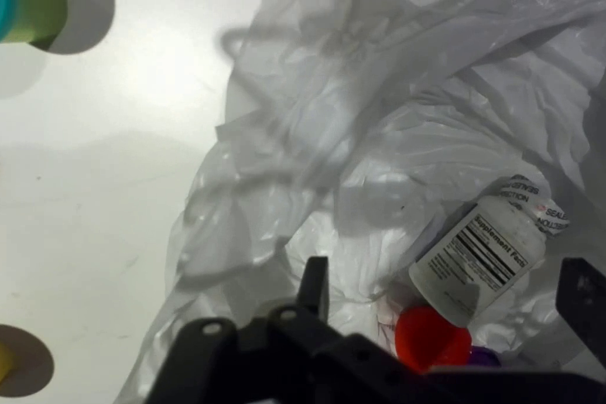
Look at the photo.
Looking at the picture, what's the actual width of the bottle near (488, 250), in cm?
About 4.2 cm, judging by the image.

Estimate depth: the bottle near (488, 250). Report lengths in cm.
Close to 22.3 cm.

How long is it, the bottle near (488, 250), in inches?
Approximately 3.2 in.

